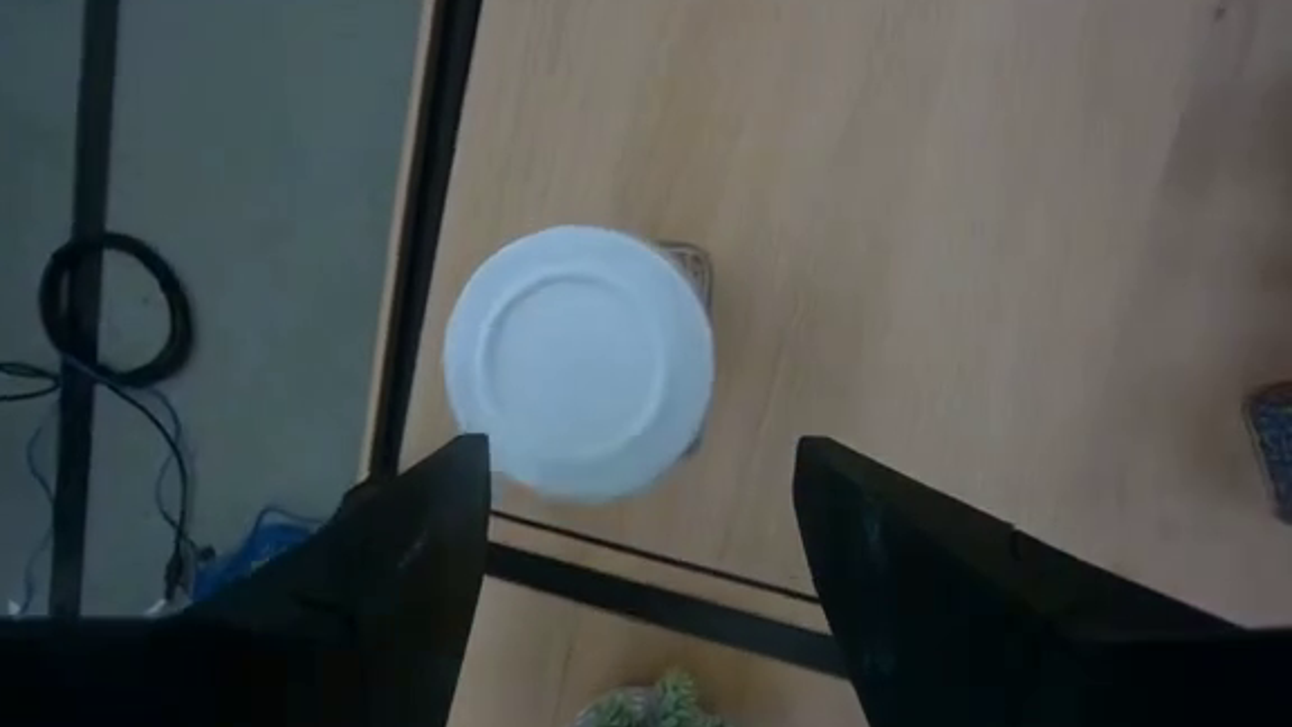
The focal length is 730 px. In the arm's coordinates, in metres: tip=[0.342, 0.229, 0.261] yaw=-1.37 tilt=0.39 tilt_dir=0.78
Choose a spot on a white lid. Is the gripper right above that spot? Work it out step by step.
White lid: pixel (577, 335)
Spot straight below the gripper: (652, 463)
Offset right in the picture ≈ -0.012 m
Offset up in the picture ≈ 0.020 m
Picture right, in the arm's axes = (cos(yaw), sin(yaw)) = (cos(-1.37), sin(-1.37)) = (0.199, -0.980)
Picture up, in the arm's axes = (-sin(yaw), cos(yaw)) = (0.980, 0.199)
Move = offset right × picture right + offset up × picture up = -0.012 × (0.199, -0.980) + 0.020 × (0.980, 0.199) = (0.017, 0.016) m
New position = tip + move = (0.342, 0.229) + (0.017, 0.016) = (0.359, 0.245) m
Distance to move = √(0.017² + 0.016²) = 0.023 m
Lined up (within 0.02 m)? 0.023 ≥ 0.02, so no
